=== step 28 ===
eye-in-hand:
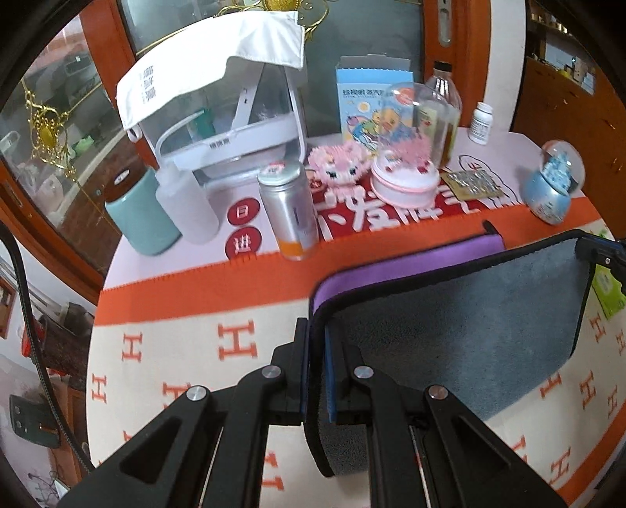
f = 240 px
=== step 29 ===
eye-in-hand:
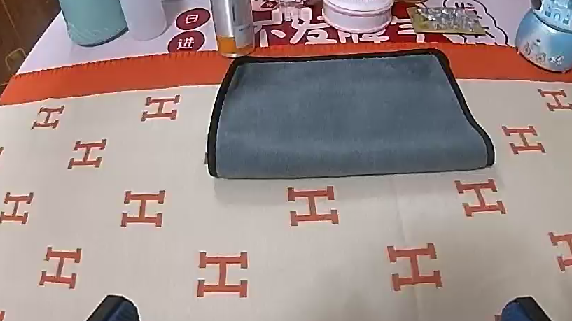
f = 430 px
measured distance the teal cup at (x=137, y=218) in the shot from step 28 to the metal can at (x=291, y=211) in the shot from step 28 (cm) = 23.8
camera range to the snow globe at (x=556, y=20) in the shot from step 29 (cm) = 51.0
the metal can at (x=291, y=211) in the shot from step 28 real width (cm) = 4.9
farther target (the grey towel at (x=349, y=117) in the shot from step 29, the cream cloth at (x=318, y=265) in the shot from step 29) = grey towel
